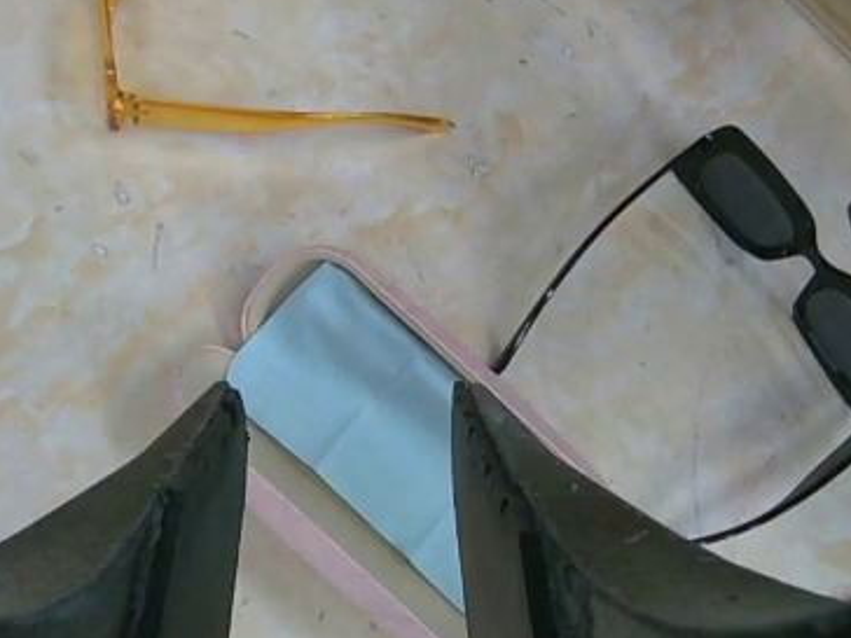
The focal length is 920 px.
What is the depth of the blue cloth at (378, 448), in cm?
34.9
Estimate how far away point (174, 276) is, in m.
0.36
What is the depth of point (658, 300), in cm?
40.8
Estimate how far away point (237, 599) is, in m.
0.33
